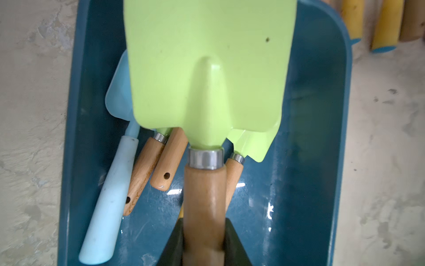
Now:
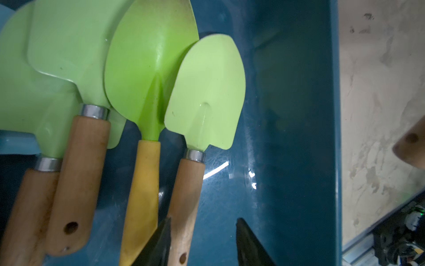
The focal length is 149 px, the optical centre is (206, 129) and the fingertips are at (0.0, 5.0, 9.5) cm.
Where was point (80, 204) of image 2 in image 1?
[173, 164]
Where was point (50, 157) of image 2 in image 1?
[161, 133]
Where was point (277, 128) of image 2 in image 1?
[300, 157]
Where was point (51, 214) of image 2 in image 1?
[156, 166]
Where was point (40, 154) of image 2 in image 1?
[156, 131]
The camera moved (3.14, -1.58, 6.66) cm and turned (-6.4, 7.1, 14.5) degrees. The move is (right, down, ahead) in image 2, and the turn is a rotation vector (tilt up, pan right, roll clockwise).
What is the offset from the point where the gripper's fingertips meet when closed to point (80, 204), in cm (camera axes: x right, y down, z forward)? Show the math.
Match in image 1: (173, 164)
Lens distortion: small
With the camera's turn undone = (173, 164) rotated by (6.4, -7.1, -14.5) degrees = (162, 157)
Shift in x = 162 − 80 = 82 px
Pixels from centre = 162 − 206 = -44 px
Depth = (focal length × move right − pixels from centre × move ahead) ÷ shift = (149 × 3.14 − (-44) × 6.66) ÷ 82 = (467.86 − (-293.04)) ÷ 82 = 760.9 ÷ 82 = 9.3 cm
Right of the camera ≈ -7.9 cm
Down from the camera ≈ 4.4 cm
Offset = (right, down, depth) − fingertips = (-7.9, 4.4, 9.3) − (0.0, 5.0, 9.5) = (-7.9, -0.6, -0.2) cm
Between the fingers? no
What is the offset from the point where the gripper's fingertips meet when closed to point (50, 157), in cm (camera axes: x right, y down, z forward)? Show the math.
Match in image 1: (161, 133)
Lens distortion: small
With the camera's turn undone = (161, 133) rotated by (6.4, -7.1, -14.5) degrees = (141, 130)
Shift in x = 141 − 50 = 91 px
Pixels from centre = 141 − 206 = -65 px
Depth = (focal length × move right − pixels from centre × move ahead) ÷ shift = (149 × 3.14 − (-65) × 6.66) ÷ 91 = (467.86 − (-432.9)) ÷ 91 = 900.76 ÷ 91 = 9.9 cm
Right of the camera = (x − centre x) × depth ÷ focal length = (50 − 206) × 9.9 ÷ 149 = -10.4 cm
Down from the camera = (y − centre y) × depth ÷ focal length = (157 − 129) × 9.9 ÷ 149 = 1.9 cm
Offset = (right, down, depth) − fingertips = (-10.4, 1.9, 9.9) − (0.0, 5.0, 9.5) = (-10.4, -3.1, 0.4) cm
Between the fingers? no
